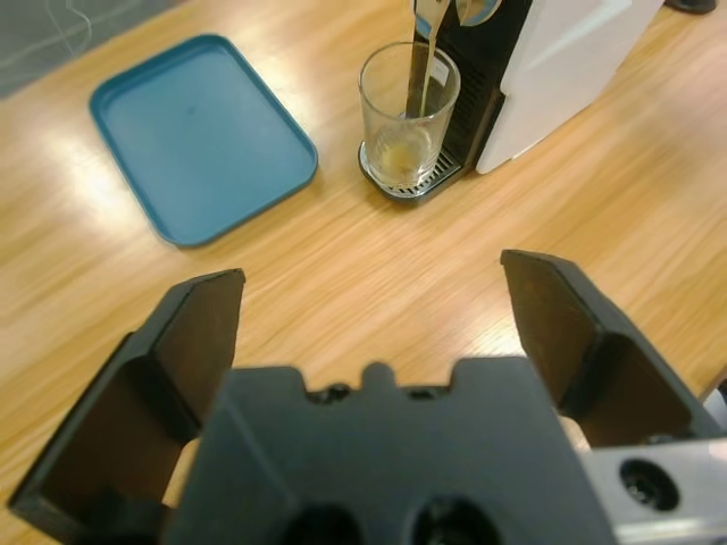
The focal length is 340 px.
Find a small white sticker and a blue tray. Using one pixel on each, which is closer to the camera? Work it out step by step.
Small white sticker: pixel (440, 73), depth ≈ 25.2 cm
Blue tray: pixel (208, 150), depth ≈ 34.6 cm
Compare the depths: 25.2 < 34.6
Closer: small white sticker
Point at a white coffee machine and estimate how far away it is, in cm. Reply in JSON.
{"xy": [536, 59], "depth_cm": 21.9}
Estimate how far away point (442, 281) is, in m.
0.309
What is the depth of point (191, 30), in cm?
39.5
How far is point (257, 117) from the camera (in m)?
0.358
